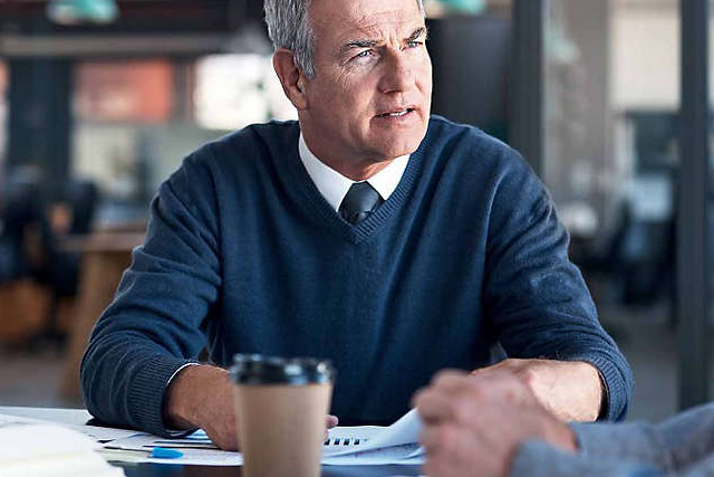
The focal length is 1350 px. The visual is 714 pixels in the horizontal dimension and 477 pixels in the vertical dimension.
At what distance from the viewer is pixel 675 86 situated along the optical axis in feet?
10.5

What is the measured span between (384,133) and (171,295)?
1.29 ft

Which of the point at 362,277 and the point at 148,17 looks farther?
the point at 148,17

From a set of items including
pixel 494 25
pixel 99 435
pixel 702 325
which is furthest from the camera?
pixel 494 25

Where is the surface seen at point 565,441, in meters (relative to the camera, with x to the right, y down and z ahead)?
(0.16, 0.16, 1.04)

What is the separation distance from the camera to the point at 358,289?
1990 millimetres

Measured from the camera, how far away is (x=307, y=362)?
111 cm

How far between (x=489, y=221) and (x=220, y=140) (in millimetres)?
448

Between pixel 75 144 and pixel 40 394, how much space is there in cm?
698

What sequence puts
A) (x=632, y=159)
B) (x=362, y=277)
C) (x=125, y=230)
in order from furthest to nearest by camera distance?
(x=632, y=159) > (x=125, y=230) > (x=362, y=277)

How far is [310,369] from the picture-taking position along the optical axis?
110 cm

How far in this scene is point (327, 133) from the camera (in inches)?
80.9

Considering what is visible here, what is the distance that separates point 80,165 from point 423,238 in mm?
12393

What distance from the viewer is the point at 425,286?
199 cm

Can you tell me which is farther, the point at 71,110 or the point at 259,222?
the point at 71,110

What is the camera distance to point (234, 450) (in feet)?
4.73

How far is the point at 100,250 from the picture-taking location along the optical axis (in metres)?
7.32

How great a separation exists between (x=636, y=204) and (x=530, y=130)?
27.0 feet

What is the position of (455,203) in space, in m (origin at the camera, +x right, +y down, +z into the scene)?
(0.15, -0.05, 2.02)

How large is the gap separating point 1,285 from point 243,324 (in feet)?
27.2

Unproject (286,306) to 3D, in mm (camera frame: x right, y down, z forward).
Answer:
(-106, 101, 2010)

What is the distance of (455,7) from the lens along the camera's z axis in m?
9.14

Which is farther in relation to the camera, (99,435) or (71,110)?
(71,110)
